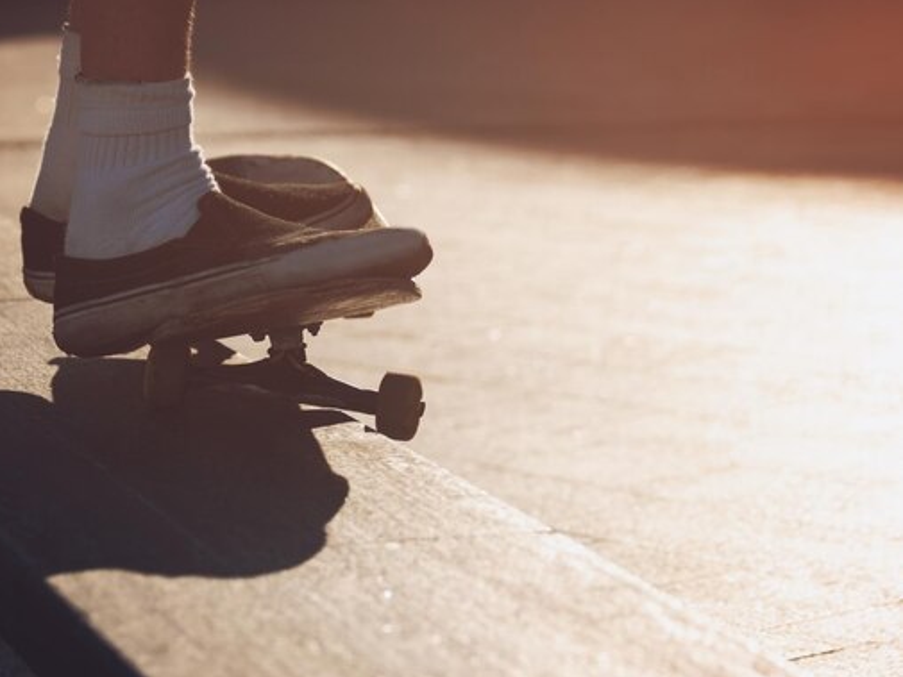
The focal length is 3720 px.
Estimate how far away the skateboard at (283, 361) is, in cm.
263.5
